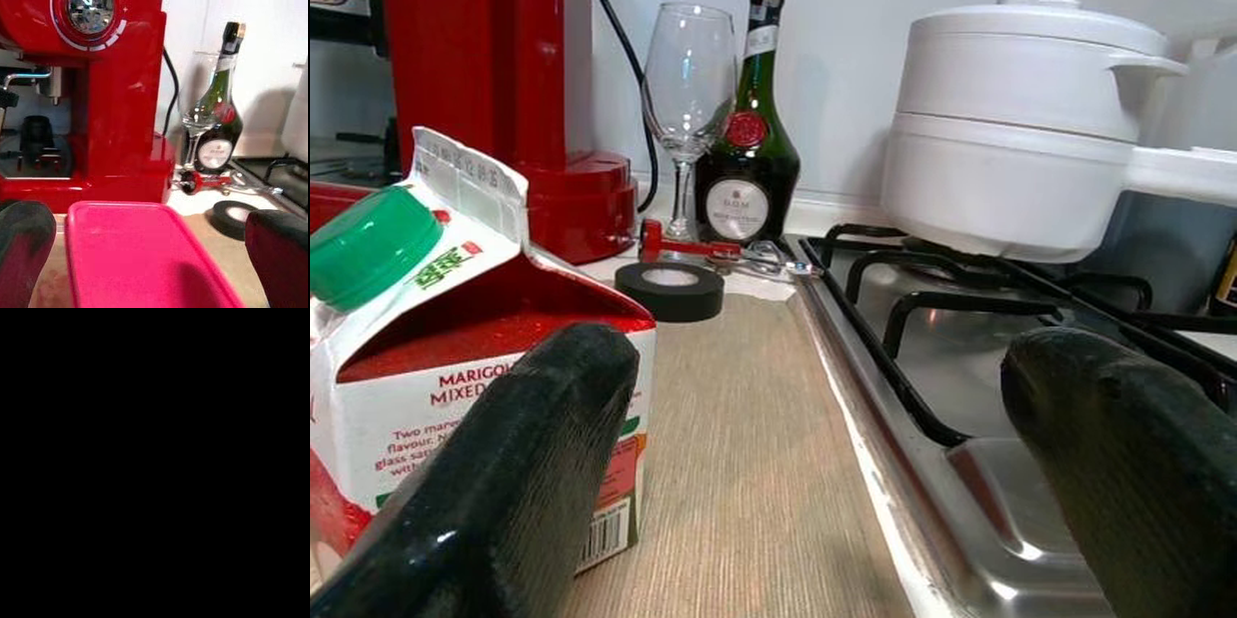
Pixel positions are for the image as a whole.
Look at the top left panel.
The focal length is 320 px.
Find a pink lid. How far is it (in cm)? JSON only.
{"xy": [146, 281], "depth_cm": 12.9}
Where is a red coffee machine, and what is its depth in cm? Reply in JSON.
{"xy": [89, 94], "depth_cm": 35.9}
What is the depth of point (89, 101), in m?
0.363
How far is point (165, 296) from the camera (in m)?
0.123
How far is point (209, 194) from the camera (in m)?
0.492
